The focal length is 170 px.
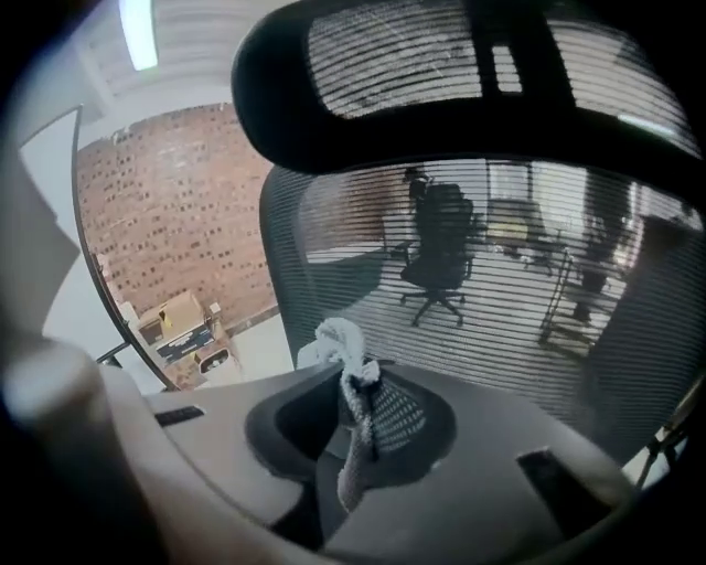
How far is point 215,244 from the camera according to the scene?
4.183 ft

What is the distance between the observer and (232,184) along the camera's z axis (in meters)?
1.229

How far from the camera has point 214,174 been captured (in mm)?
1097

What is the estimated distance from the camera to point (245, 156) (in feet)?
3.994

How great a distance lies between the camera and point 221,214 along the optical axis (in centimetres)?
124.3

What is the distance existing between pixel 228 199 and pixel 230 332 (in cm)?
135.8

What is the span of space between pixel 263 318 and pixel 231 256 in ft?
2.471

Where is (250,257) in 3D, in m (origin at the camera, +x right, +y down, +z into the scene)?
(-1.059, -0.233, 1.523)

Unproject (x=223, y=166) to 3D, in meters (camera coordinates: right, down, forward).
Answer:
(-1.225, -1.065, 1.120)

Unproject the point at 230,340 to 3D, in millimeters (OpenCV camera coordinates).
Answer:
(-1317, 631, 1454)

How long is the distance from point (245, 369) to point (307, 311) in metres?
1.539

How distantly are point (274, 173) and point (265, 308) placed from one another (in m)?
1.884

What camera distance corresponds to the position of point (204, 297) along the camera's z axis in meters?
1.298

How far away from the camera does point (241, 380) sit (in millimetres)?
1091

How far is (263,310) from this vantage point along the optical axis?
67.79 inches

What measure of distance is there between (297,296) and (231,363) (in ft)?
4.617

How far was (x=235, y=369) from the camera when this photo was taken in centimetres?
106.0

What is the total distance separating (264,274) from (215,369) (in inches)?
40.12
